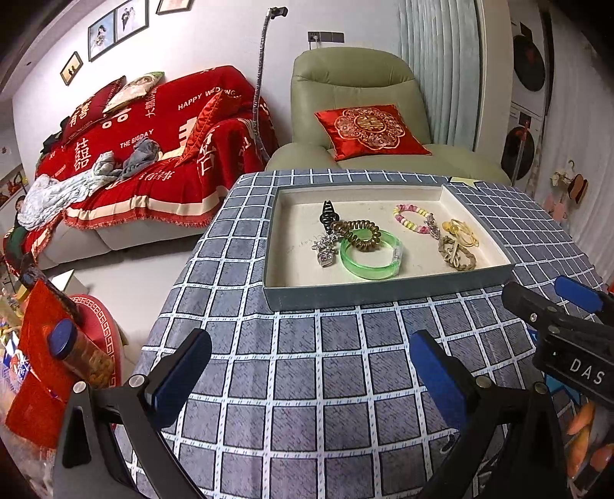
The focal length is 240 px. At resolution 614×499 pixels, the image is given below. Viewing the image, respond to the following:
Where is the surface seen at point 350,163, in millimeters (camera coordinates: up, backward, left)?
(369, -821, -150)

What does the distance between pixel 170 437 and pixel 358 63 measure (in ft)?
5.054

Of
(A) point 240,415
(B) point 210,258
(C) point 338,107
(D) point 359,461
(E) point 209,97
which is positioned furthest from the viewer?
(E) point 209,97

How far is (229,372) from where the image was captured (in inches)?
7.27

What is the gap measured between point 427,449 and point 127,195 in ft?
4.277

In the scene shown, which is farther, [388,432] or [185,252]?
[185,252]

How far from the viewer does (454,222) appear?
0.326 m

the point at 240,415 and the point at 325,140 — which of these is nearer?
the point at 240,415

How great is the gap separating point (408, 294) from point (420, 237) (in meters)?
0.114

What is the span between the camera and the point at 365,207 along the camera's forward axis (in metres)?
0.363

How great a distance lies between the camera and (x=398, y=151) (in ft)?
2.759

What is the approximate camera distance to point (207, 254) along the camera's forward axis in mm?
293

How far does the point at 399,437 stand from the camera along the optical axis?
0.434 ft

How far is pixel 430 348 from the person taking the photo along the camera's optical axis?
0.088 m

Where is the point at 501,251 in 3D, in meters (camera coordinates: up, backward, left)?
(0.014, -0.231, -0.247)

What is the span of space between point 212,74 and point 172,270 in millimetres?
1242

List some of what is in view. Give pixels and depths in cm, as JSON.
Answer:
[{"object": "worktop", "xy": [307, 384], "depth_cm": 17.4}]

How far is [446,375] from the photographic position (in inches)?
2.76
